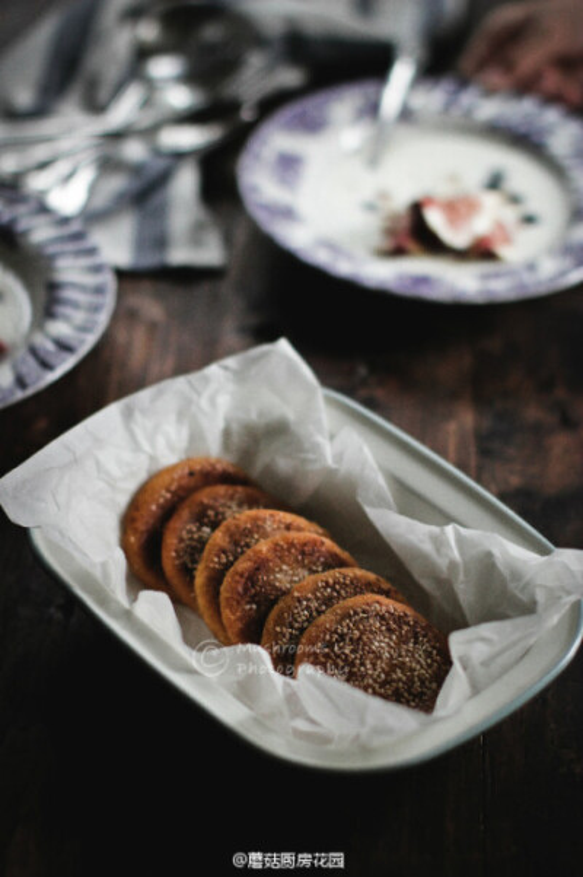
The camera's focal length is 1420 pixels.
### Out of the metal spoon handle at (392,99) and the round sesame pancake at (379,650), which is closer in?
the round sesame pancake

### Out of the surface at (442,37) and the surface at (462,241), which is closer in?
the surface at (462,241)

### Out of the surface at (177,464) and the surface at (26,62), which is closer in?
the surface at (177,464)

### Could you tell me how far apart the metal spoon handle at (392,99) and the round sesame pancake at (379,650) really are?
50.3 cm

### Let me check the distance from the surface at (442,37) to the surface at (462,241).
30.3 cm

